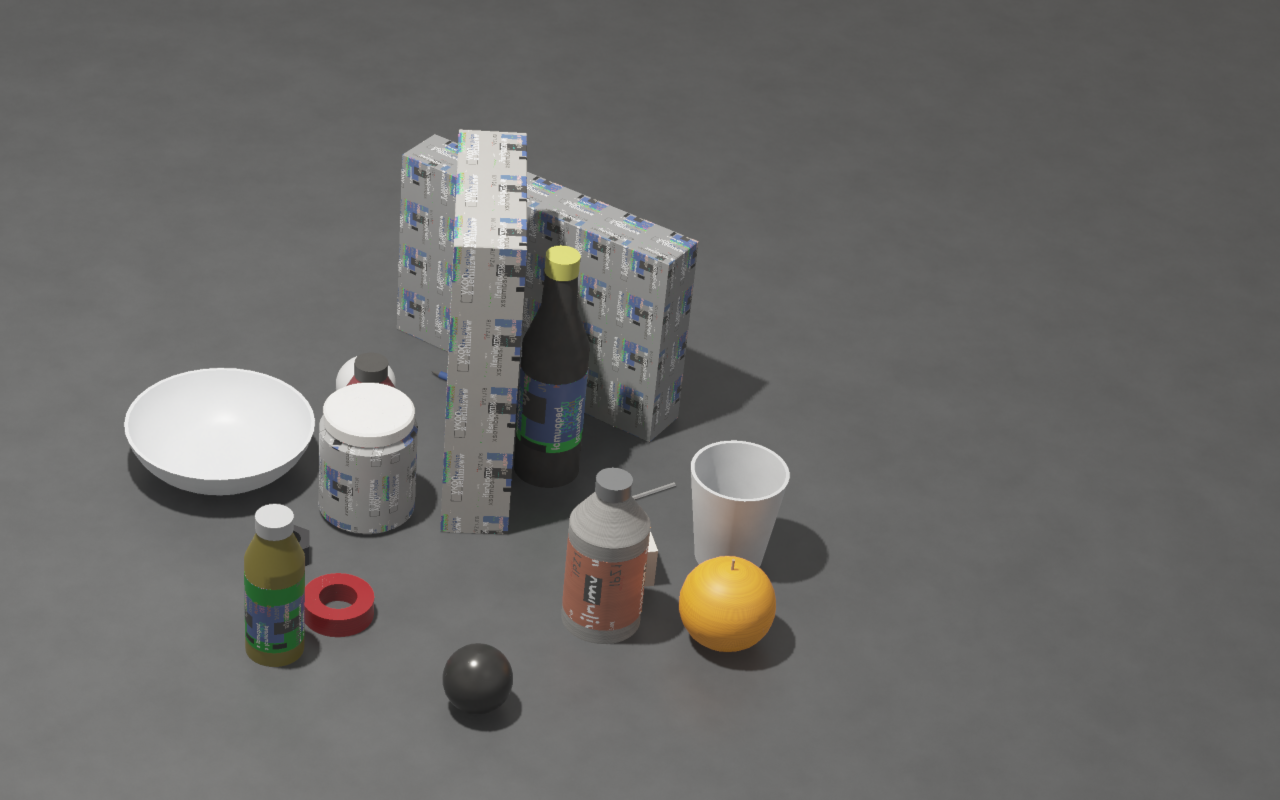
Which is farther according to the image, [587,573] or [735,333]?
[735,333]

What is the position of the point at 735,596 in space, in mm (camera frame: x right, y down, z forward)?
(78, 161, 1986)

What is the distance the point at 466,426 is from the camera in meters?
2.061

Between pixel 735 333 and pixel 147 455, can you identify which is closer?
pixel 147 455

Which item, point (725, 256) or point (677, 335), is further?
point (725, 256)

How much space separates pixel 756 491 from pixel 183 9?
113.5 cm

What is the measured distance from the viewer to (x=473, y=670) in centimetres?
191.0

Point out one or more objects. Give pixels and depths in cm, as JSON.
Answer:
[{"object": "bottle", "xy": [274, 590], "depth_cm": 192.2}, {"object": "jar", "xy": [367, 458], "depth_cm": 206.1}]

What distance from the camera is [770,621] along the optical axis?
201.0 cm

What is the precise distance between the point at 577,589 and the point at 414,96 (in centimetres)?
93.2

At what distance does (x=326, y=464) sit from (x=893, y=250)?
761mm

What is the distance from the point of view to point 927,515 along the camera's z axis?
7.242ft

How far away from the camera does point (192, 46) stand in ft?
9.223

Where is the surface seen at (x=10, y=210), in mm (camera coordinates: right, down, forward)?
(-649, -195, 2492)

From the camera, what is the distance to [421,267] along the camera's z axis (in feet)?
7.605

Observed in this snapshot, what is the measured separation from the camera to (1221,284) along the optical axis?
2577 mm

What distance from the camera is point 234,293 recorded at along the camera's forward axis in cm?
240.4

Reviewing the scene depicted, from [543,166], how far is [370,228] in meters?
0.234
